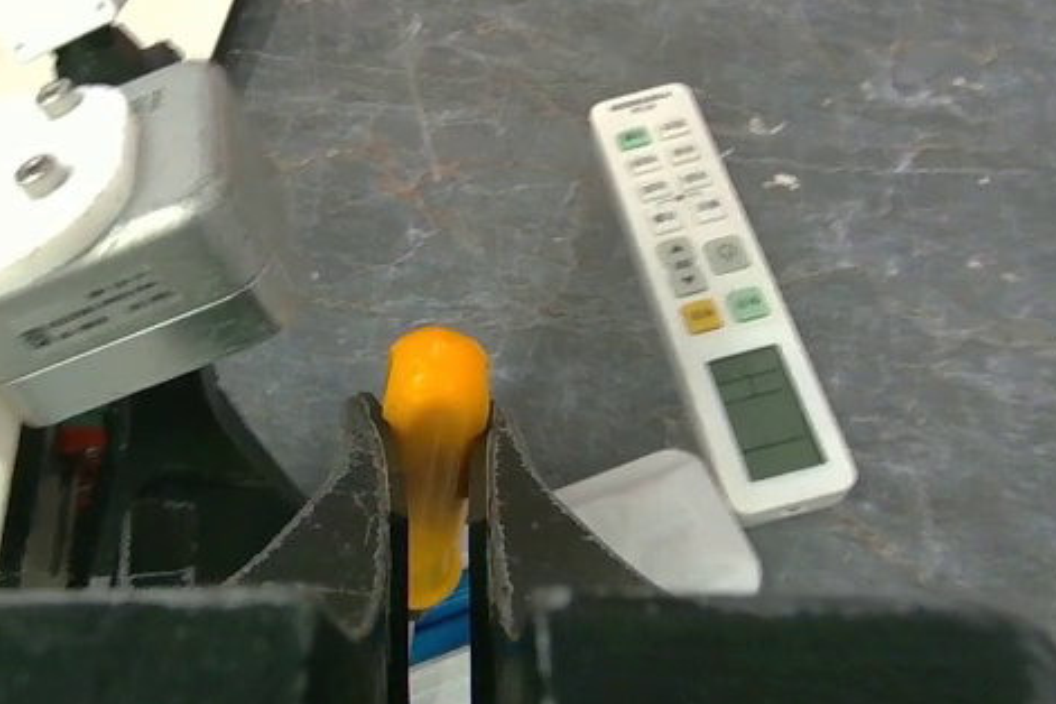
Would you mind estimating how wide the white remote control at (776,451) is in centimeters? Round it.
Roughly 4 cm.
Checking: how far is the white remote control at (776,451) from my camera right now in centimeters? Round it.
Roughly 24 cm.
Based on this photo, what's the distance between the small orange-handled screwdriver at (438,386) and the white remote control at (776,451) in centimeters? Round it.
Roughly 15 cm.
